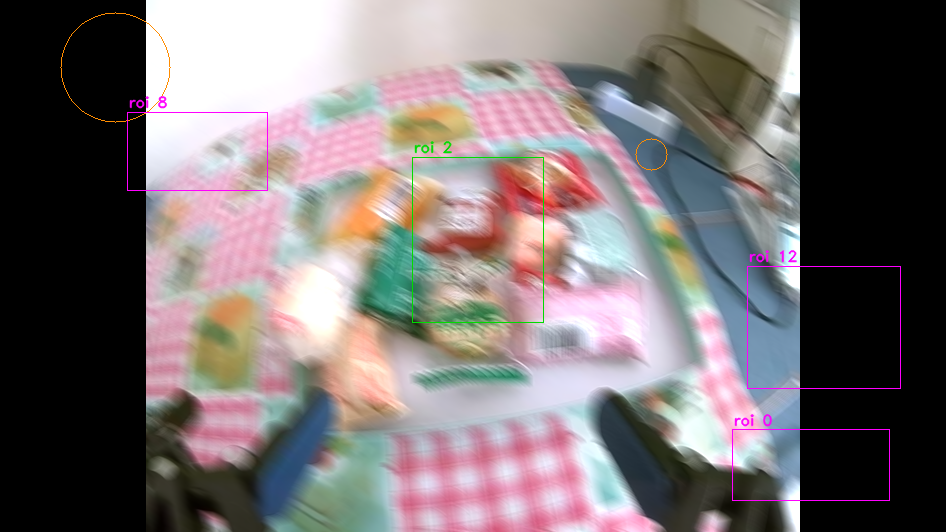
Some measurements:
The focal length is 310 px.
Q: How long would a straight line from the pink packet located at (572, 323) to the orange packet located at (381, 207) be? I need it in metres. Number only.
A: 0.165
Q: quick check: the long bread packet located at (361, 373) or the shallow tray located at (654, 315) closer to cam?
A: long bread packet
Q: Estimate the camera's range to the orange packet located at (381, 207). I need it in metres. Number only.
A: 0.236
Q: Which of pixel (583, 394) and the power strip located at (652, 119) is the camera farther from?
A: power strip located at (652, 119)
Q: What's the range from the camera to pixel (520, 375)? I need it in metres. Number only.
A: 0.181
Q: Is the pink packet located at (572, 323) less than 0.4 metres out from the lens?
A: Yes
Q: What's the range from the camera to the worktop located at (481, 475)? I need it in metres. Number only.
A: 0.163
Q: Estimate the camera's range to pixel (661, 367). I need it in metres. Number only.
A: 0.195
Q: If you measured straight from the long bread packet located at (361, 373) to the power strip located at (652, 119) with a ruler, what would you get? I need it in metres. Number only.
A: 0.455
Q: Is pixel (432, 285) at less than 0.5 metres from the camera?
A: Yes
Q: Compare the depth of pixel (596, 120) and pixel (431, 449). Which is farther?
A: pixel (596, 120)
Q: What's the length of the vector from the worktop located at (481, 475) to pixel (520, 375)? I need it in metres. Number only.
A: 0.070
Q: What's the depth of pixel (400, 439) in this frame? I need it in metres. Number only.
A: 0.182
